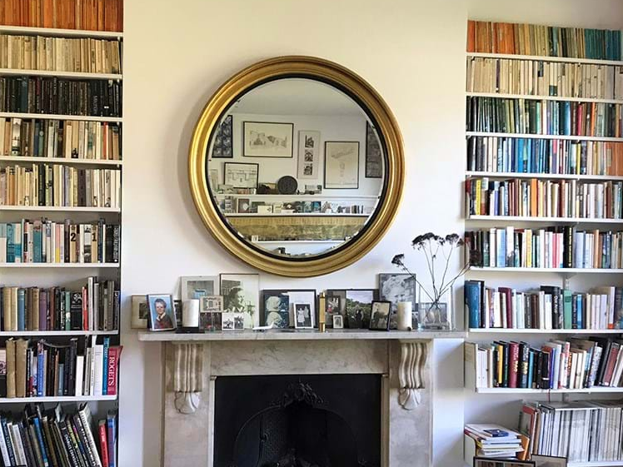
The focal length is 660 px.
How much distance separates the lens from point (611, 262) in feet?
12.4

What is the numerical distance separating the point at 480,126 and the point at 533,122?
12.5 inches

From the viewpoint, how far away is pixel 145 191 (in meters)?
3.45

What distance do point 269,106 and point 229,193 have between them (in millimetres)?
514

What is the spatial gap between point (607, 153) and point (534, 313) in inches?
40.4

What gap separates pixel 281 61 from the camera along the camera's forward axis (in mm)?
3491

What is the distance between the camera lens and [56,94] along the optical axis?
3437 mm

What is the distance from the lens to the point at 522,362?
3643 millimetres

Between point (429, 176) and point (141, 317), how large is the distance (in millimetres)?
1730

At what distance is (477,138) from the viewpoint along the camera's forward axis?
370cm

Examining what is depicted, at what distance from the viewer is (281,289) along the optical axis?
353 cm

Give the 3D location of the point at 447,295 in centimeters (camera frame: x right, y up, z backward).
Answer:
(76, -35, -364)

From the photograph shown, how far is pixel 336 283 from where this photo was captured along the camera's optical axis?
140 inches

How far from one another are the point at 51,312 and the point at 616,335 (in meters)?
3.20

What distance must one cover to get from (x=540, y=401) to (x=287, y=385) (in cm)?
152

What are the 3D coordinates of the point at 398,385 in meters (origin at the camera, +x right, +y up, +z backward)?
(0.47, -0.81, -3.51)

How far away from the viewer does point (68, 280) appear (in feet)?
11.7

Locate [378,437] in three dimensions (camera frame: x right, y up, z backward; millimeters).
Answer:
(366, -1115, -3574)
